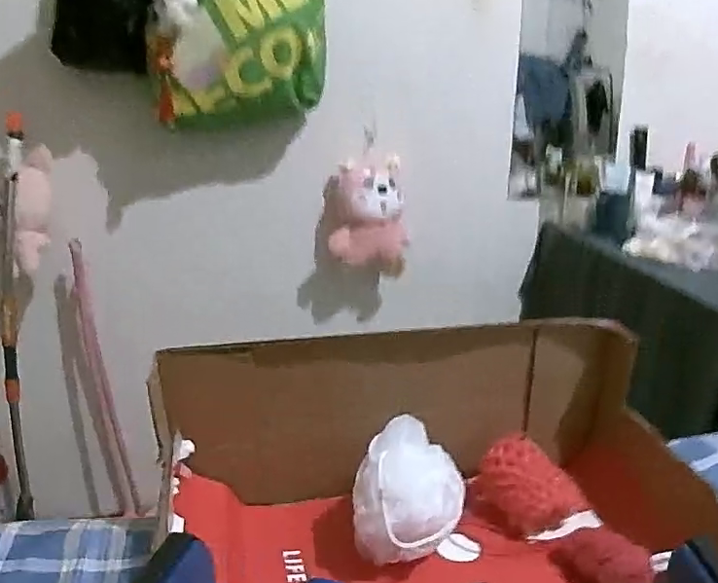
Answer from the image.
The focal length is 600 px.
Question: What is the depth value of the point at 226,571, in cm?
Answer: 35 cm

Question: depth of the point at 2,487
Measure in cm.
Answer: 122 cm

Question: The point at 381,306 is how far from the point at 673,73, in cm?
Answer: 96 cm

Question: What's the camera's distance to the point at 527,81, in cm?
Answer: 127 cm

Question: Estimate how far from the lens the point at 381,306 is. Measure in cm.
Answer: 137 cm

Question: what's the real distance the point at 226,571 to the point at 527,81
Measure in cm.
Answer: 123 cm

